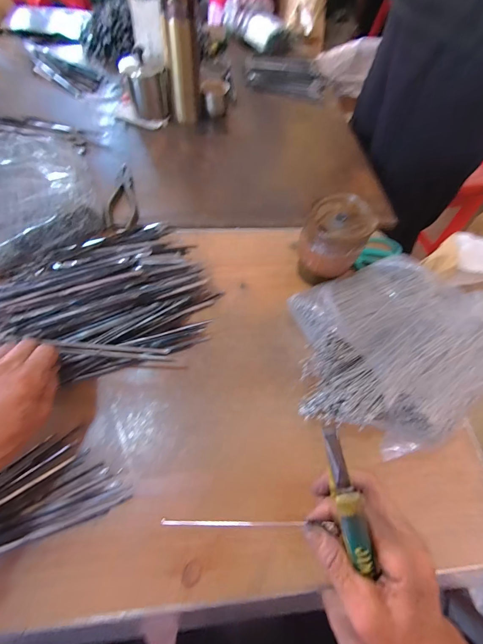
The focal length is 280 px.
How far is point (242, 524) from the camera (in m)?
0.290
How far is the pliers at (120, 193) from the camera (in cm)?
48.4
